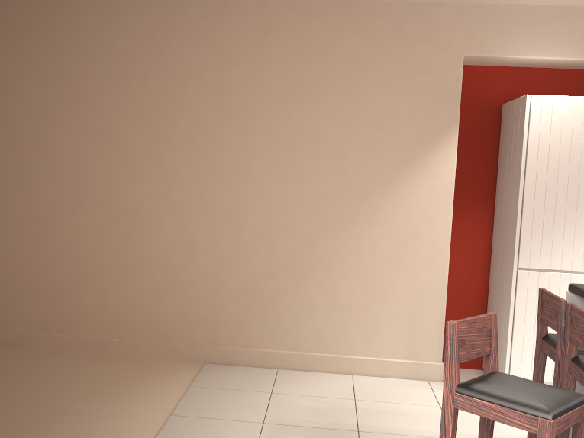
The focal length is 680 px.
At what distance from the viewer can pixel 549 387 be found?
285 centimetres

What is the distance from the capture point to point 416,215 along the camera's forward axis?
5.43 metres

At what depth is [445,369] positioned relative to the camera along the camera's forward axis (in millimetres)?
2858

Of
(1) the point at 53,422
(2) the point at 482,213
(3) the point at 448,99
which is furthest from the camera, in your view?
(2) the point at 482,213

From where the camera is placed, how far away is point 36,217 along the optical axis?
5614 millimetres

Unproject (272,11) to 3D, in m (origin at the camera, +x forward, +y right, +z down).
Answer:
(5.39, -0.15, -1.65)

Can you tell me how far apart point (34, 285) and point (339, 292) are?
2565mm

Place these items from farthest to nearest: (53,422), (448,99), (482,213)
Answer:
(482,213)
(448,99)
(53,422)

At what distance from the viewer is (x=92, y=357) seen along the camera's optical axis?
18.4 ft

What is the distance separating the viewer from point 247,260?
5.54 m

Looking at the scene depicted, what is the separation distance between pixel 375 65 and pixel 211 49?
1.32m

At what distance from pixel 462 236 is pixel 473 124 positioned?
96cm

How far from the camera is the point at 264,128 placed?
546 cm

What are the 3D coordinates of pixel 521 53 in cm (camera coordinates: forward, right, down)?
(531, 178, -128)

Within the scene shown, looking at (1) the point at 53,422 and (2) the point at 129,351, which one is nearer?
(1) the point at 53,422

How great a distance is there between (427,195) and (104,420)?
116 inches

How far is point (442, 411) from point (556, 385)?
1046 mm

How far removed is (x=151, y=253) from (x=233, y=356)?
1087 millimetres

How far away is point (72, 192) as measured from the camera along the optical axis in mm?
5585

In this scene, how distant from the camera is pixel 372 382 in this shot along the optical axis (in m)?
5.34

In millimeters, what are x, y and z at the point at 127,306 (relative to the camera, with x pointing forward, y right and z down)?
(5619, -1380, 732)

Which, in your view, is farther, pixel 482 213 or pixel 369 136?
pixel 482 213
